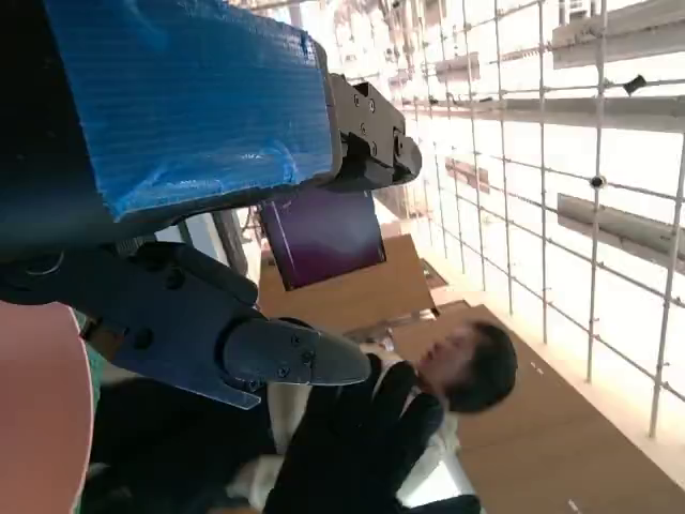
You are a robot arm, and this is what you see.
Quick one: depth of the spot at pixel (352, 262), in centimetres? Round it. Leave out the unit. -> 133
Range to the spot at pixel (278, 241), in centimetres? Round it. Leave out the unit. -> 128
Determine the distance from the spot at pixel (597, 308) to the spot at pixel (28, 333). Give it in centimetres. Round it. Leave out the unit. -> 336
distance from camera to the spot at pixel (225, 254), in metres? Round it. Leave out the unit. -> 1.14
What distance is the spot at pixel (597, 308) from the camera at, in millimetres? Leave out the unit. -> 2944
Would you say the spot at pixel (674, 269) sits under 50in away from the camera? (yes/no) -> No.
